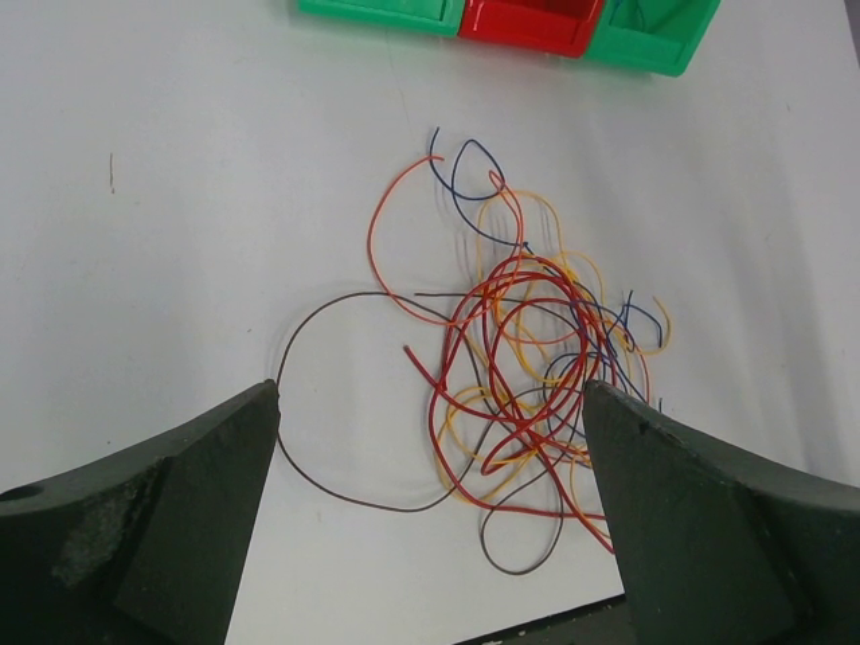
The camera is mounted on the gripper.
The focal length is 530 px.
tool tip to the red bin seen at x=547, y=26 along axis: 373 mm
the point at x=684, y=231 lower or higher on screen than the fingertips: higher
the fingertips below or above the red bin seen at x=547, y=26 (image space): below
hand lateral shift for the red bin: right: 95 mm
